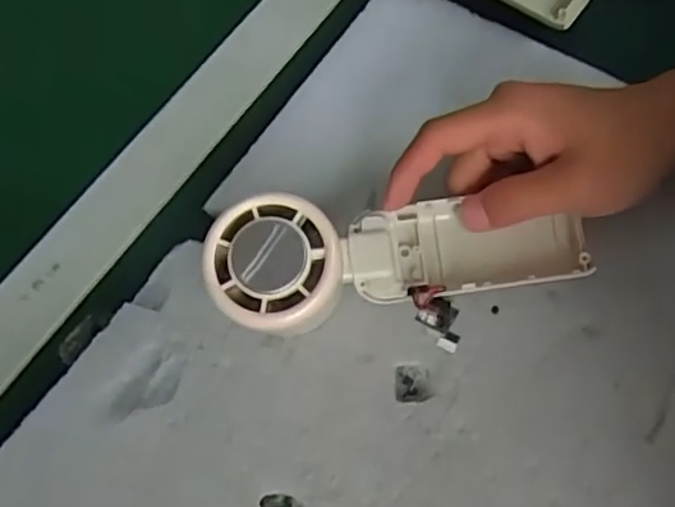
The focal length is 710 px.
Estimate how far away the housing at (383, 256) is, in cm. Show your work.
Endpoints: (202, 263), (594, 263)
Real size ≈ 17.1 cm
Apparent size = 594 - 202 = 392 px
Distance from the camera = focal length * real size / apparent size = 710 * 17.1 / 392 = 31.0 cm
